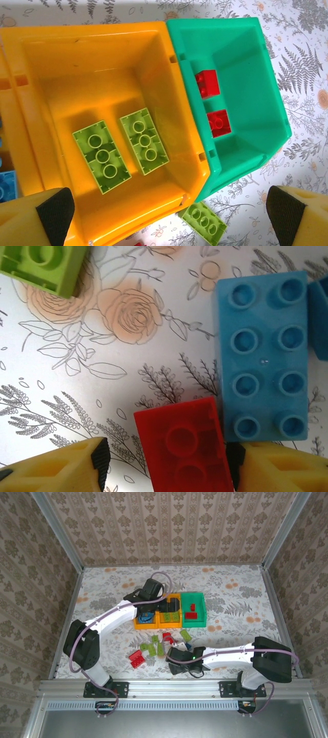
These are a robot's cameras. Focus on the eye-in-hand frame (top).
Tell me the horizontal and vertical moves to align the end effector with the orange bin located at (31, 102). 0.087 m left, 0.029 m up
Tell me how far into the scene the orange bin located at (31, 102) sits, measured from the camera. 0.124 m
